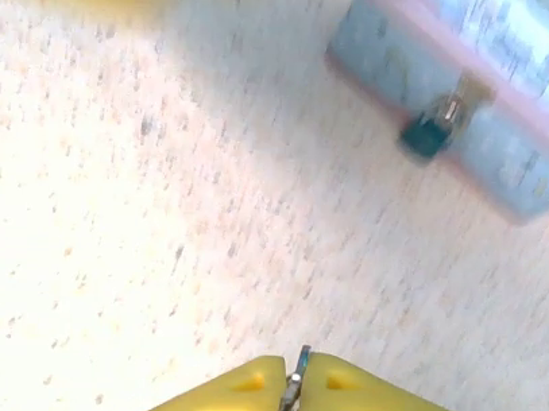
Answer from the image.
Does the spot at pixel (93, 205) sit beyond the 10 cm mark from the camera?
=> Yes.
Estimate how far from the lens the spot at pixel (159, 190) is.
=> Approximately 27.5 cm.
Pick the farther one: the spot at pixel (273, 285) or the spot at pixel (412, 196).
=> The spot at pixel (412, 196).
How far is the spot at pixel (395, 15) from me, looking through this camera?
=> Approximately 27.2 cm.
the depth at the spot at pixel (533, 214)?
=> Approximately 31.2 cm.
